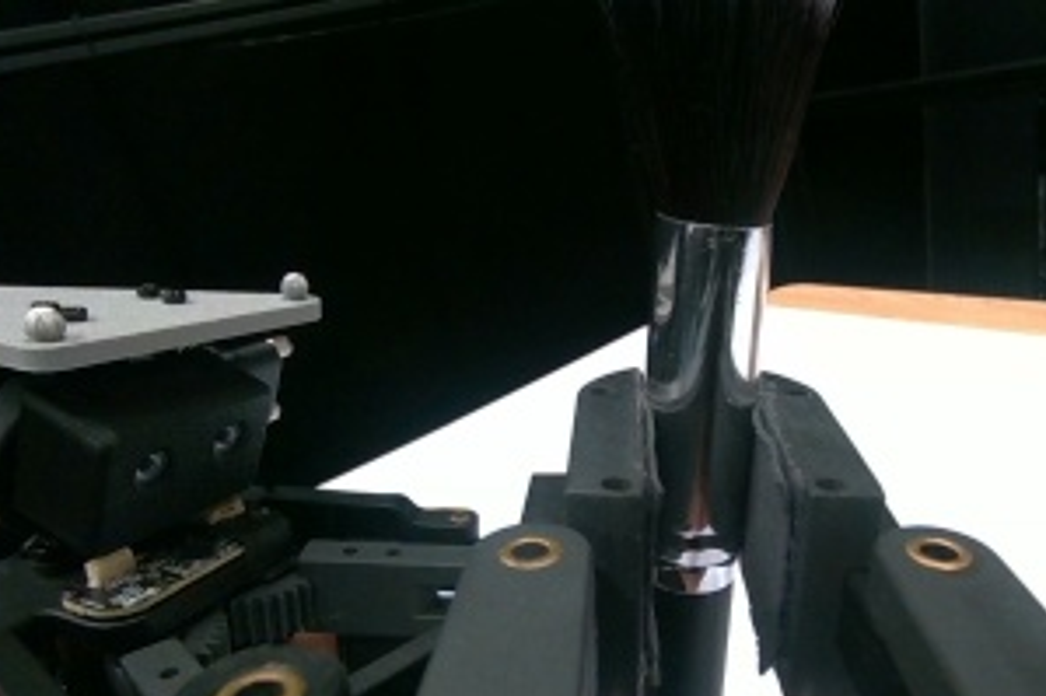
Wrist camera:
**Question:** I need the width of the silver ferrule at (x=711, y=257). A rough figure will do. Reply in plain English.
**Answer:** About 12 mm across.

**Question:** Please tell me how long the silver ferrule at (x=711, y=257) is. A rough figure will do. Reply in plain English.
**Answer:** Best guess, 43 mm.

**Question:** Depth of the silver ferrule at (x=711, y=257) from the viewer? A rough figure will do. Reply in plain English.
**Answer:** The depth is 81 mm.

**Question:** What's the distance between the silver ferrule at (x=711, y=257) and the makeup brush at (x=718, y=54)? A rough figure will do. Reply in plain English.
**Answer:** About 20 mm, straight-line.

